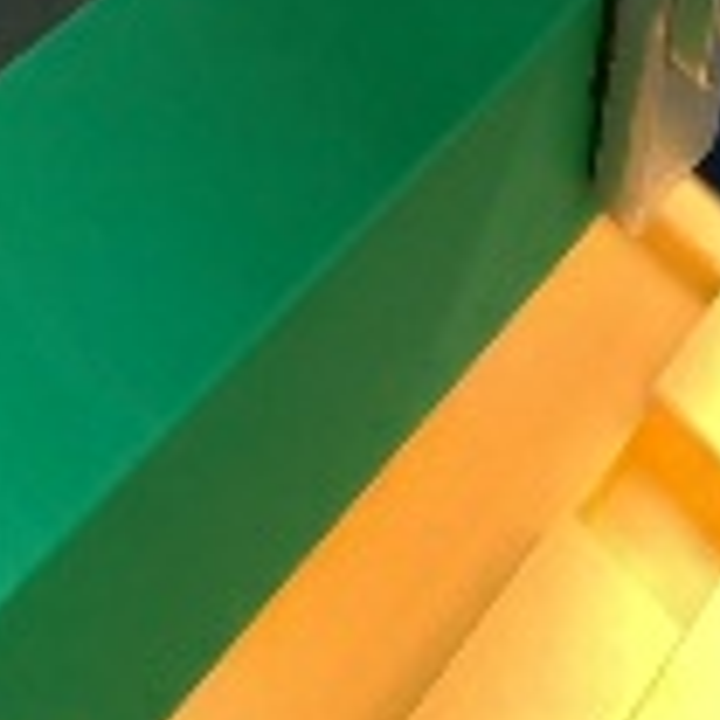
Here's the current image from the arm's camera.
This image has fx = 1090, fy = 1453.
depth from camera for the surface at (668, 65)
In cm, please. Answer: 11.3 centimeters
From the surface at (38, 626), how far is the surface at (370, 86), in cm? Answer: 4.8 centimeters
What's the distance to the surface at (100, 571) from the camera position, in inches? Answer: 3.7 inches
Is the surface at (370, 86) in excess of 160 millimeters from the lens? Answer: nope
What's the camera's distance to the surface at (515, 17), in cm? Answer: 11.0 centimeters
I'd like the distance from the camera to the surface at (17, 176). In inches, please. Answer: 4.1 inches
